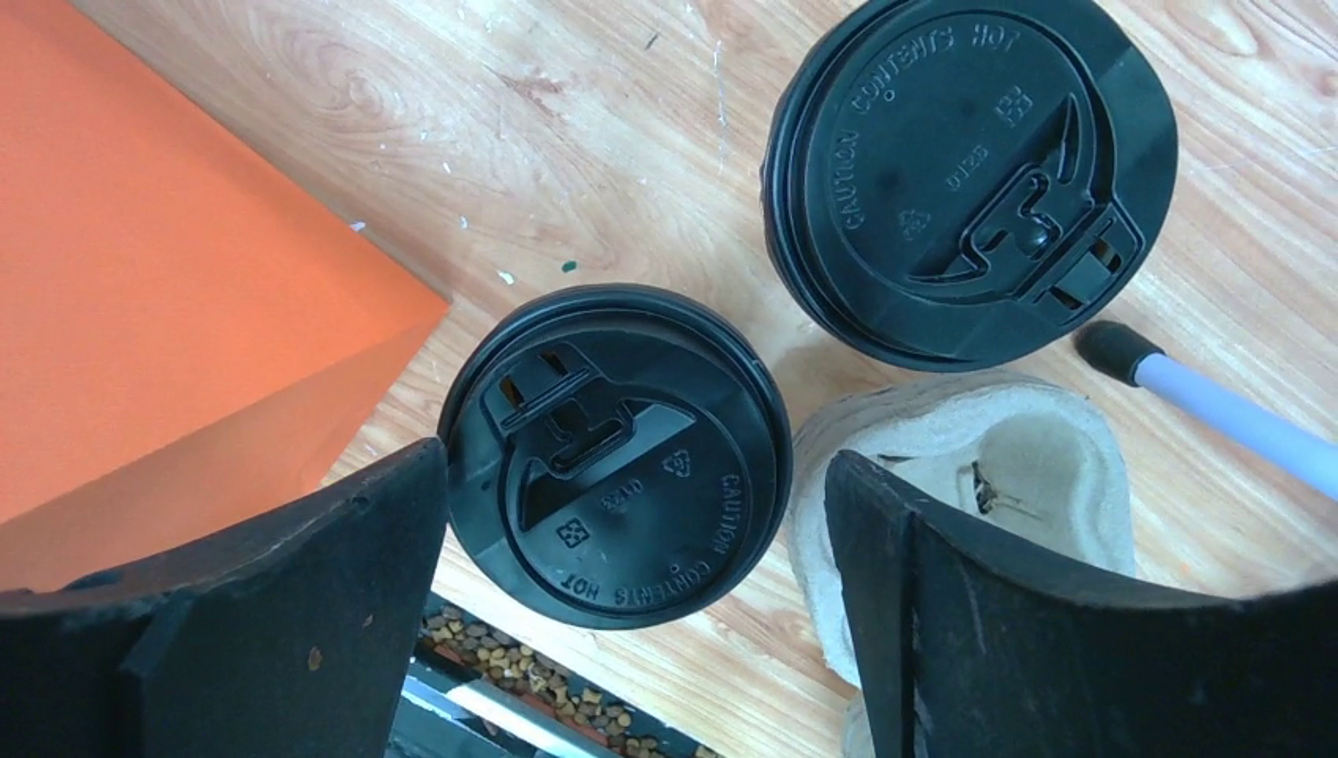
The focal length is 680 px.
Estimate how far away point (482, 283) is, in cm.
26.8
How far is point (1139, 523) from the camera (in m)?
0.292
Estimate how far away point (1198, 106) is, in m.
0.252
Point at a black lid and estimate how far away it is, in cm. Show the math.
Pixel: (967, 169)
Opposite edges: (764, 185), (1173, 185)
Span in pixels = 1173 - 764 = 409 px
Real span ≈ 8.5 cm
Distance = focal length · real span / span in pixels = 680 · 8.5 / 409 = 14.1 cm
